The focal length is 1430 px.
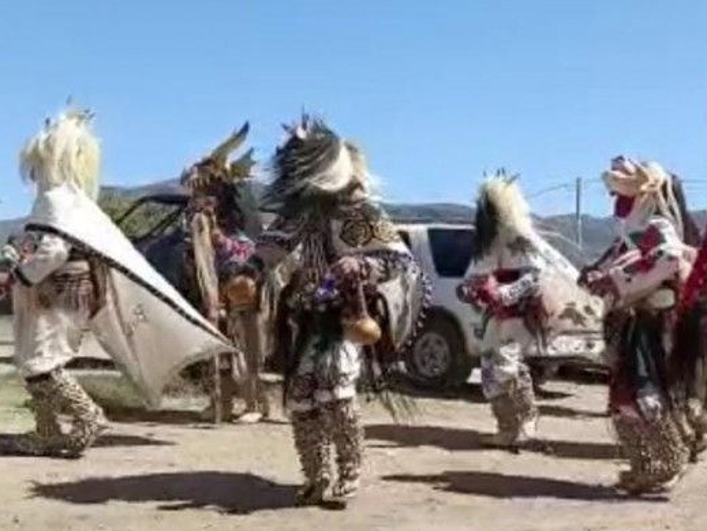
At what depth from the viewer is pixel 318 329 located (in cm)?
709

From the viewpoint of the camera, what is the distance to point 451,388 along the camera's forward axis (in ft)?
47.9

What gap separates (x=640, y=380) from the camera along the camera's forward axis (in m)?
7.85

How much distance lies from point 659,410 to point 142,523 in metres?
2.93

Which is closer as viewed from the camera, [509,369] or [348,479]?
[348,479]

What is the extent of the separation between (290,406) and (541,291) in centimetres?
289

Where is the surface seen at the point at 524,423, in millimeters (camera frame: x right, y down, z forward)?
(1179, 1091, 9926)

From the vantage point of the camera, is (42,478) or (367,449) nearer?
(42,478)

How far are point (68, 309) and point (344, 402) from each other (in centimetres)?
238

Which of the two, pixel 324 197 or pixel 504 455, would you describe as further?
pixel 504 455

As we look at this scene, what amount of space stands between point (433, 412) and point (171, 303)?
12.8 ft

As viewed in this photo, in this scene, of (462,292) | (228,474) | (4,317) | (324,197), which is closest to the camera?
(324,197)

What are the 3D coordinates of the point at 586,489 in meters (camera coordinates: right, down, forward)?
(1.34, 1.29, 8.32)

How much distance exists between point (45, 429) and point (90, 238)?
1217mm

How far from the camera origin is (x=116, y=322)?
9.16 metres

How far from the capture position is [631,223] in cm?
798

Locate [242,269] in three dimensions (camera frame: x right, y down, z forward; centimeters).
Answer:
(-61, 2, 789)

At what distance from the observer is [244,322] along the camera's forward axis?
422 inches

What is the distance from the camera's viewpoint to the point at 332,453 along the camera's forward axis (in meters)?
7.36

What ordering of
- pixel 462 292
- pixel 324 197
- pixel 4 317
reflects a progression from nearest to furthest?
pixel 324 197 < pixel 462 292 < pixel 4 317

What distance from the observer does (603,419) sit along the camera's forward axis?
12362 mm

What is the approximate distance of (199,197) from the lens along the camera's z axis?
424 inches

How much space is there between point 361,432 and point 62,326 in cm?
230
